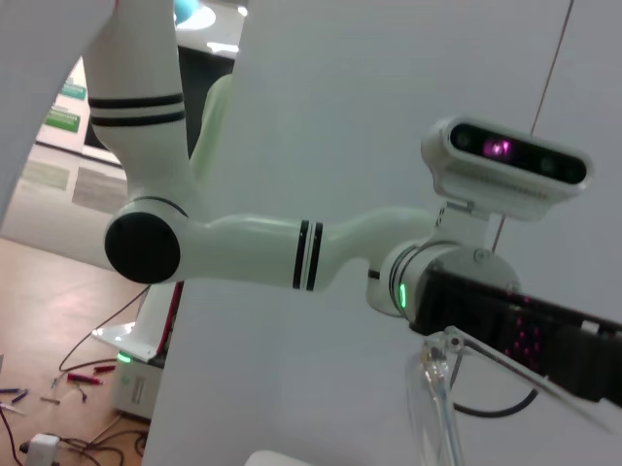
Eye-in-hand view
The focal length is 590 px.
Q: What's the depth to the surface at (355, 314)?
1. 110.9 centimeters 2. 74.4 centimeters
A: 2
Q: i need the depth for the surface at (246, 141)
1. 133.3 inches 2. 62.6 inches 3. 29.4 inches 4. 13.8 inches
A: 3
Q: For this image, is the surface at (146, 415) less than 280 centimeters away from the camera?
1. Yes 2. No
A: 1
